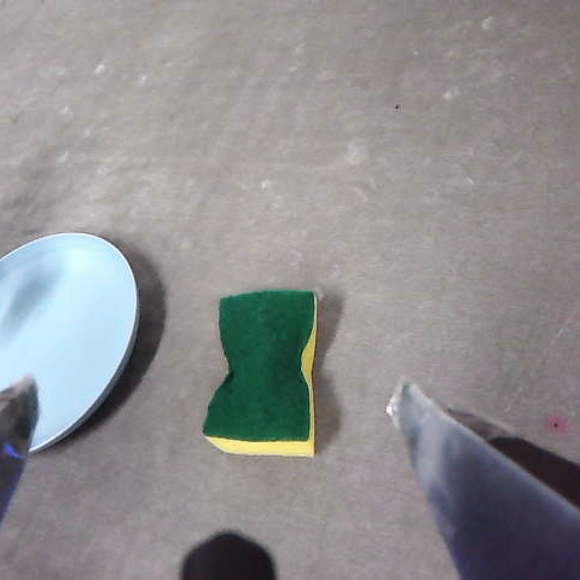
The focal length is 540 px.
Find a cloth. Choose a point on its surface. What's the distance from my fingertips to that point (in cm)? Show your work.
Where the fingertips would meet: at (219, 393), depth ≈ 13.4 cm
Cloth: at (267, 369), depth ≈ 33.8 cm
Ahead = object depth - fingertip depth = 33.8 - 13.4 = 20.4 cm
Right of the fingertips ≈ 3.0 cm
Down from the fingertips ≈ 2.4 cm
Distance = √(ahead² + right² + down²) = √(20.4² + 3.0² + 2.4²) = 20.8 cm
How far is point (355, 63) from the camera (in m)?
0.49
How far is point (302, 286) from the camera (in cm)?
39.5
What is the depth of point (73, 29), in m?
0.74
